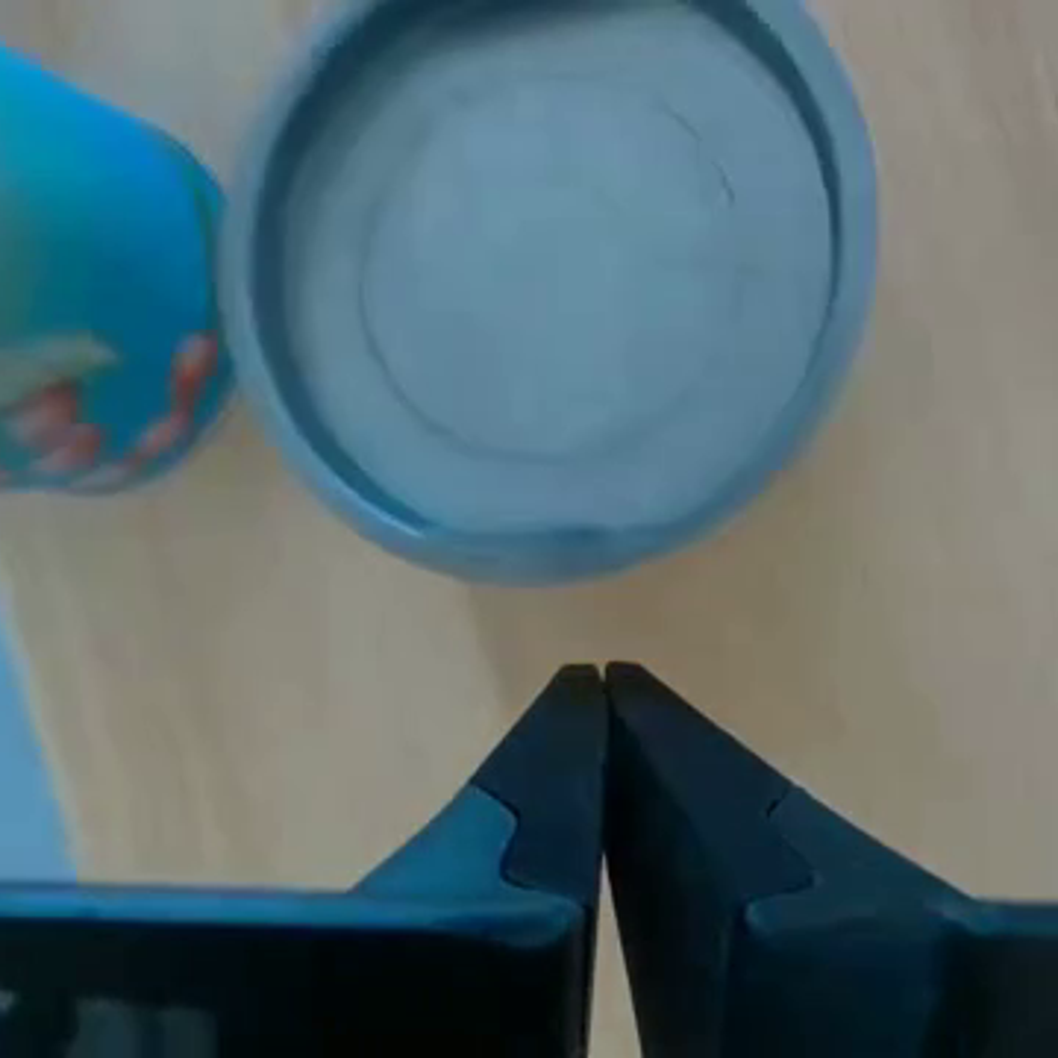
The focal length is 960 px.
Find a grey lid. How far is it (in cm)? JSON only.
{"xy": [542, 218], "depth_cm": 10.3}
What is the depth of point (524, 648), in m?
0.154
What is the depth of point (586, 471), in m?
0.104
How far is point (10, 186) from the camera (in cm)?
11.3
